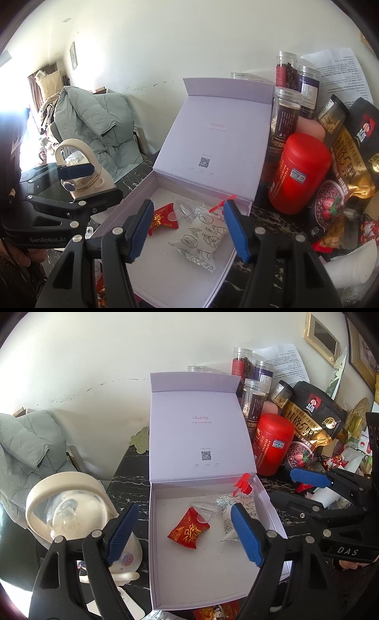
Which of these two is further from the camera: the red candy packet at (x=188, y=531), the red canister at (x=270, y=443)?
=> red canister
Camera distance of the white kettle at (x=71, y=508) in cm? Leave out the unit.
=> 9.9
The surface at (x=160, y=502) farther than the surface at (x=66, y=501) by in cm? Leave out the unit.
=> 19.8
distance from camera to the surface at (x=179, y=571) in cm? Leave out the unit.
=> 19.4
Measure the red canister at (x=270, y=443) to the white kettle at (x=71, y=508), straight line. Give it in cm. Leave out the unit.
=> 37.7
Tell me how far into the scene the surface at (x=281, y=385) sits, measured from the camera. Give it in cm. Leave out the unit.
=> 31.8
